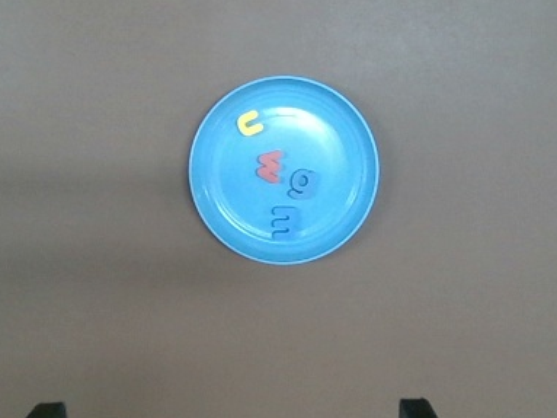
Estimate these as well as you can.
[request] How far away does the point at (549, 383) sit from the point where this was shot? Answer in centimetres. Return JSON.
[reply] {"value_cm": 65.2}
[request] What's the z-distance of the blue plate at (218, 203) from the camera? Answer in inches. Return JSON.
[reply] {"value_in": 23.8}
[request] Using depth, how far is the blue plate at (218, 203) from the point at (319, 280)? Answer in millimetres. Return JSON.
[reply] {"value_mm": 142}
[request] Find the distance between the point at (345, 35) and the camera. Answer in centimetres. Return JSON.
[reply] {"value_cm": 58.0}
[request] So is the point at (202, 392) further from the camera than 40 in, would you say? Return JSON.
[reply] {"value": false}
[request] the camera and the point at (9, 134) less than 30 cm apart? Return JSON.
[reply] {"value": false}
